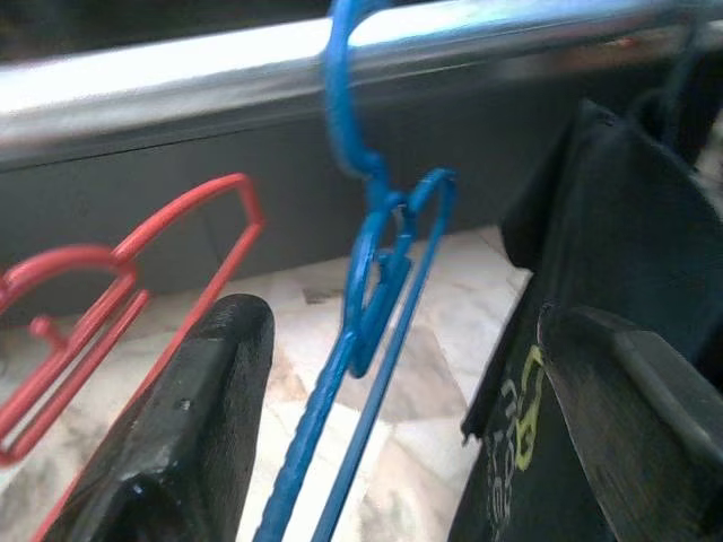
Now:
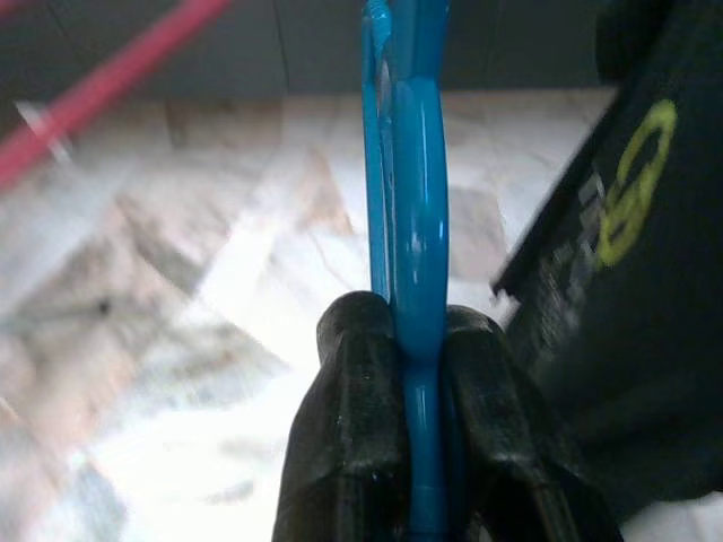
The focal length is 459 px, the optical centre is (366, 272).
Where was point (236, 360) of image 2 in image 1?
out of view
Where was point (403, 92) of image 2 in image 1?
moved
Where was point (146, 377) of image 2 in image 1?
out of view
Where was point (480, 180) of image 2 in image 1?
[414, 316]
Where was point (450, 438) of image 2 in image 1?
on the gripper
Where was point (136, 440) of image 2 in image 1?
out of view
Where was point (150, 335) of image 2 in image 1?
out of view
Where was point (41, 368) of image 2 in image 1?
out of view
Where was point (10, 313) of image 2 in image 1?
out of view
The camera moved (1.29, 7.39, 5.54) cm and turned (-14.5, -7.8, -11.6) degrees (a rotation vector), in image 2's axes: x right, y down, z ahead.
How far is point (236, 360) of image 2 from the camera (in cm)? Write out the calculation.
Same point in image 1: out of view, so can't triangulate
Estimated depth: about 81.0 cm
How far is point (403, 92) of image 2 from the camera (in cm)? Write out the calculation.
Same point in image 1: it moved, so can't triangulate
Estimated depth: about 7.6 cm
